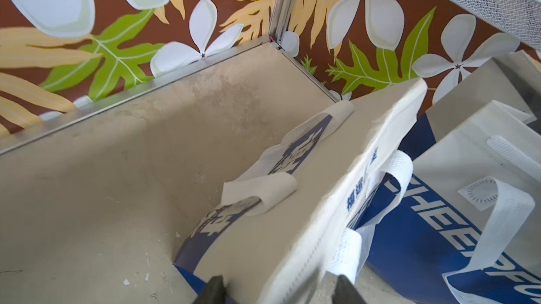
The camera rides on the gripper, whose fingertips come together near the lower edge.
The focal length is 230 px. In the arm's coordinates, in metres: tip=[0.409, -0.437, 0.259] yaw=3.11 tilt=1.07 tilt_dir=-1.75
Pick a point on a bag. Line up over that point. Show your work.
Bag: at (493, 238)
Spot straight below the gripper: (282, 290)
Gap right in the picture ≈ 0.189 m
Gap up in the picture ≈ 0.043 m
Picture right, in the arm's axes = (cos(yaw), sin(yaw)) = (cos(3.11), sin(3.11)) = (-1.000, 0.032)
Picture up, in the arm's axes = (-sin(yaw), cos(yaw)) = (-0.032, -1.000)
Move = gap right × picture right + gap up × picture up = 0.189 × (-1.000, 0.032) + 0.043 × (-0.032, -1.000) = (-0.190, -0.037) m
Goal = tip + move = (0.409, -0.437) + (-0.190, -0.037) = (0.219, -0.474) m
Length of the move = √((-0.190)² + (-0.037)²) = 0.194 m
Lined up before the move (within 0.02 m)? 0.194 ≥ 0.02, so no
